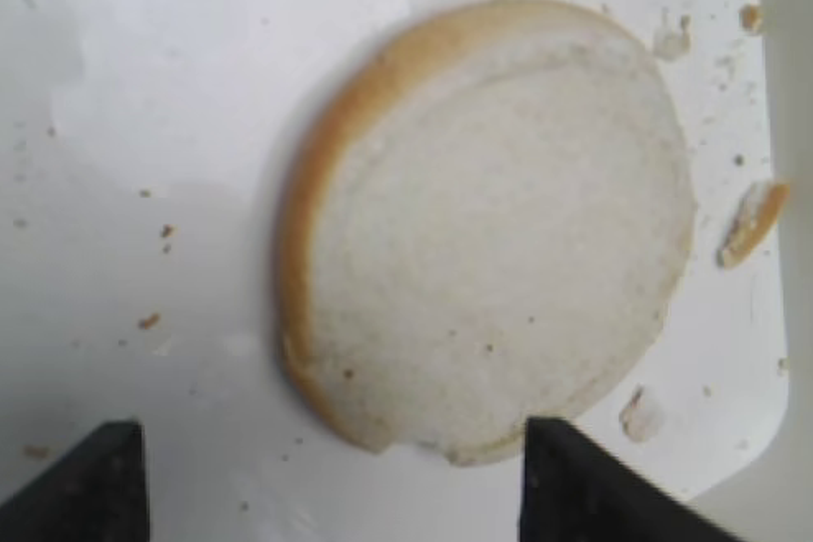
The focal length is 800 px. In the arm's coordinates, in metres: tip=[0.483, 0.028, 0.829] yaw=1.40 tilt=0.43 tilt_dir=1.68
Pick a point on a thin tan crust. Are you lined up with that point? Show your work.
Thin tan crust: at (445, 40)
Spot straight below the gripper: (250, 386)
Offset right in the image ≈ 0.037 m
Offset up in the image ≈ 0.064 m
Image right, in the arm's axes = (cos(yaw), sin(yaw)) = (cos(1.40), sin(1.40)) = (0.170, 0.985)
Image up, in the arm's axes = (-sin(yaw), cos(yaw)) = (-0.985, 0.170)
Move = offset right * image right + offset up * image up = 0.037 * (0.170, 0.985) + 0.064 * (-0.985, 0.170) = (-0.057, 0.047) m
Target = tip + move = (0.483, 0.028) + (-0.057, 0.047) = (0.426, 0.075) m
Distance to move = sqrt((-0.057)^2 + 0.047^2) = 0.074 m
Lined up (within 0.02 m)? 0.074 >= 0.02, so no
